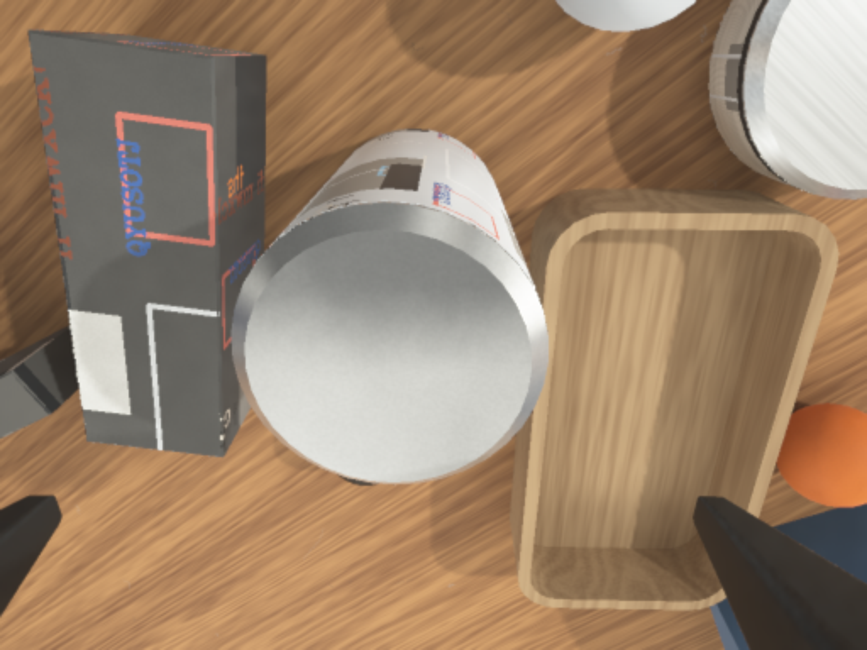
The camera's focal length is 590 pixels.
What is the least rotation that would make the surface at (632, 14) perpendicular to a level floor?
28 degrees.
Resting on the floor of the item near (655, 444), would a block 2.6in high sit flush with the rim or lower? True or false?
False.
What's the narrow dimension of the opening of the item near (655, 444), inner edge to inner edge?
3.4in.
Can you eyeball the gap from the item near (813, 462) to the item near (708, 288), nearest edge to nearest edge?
0.5in.
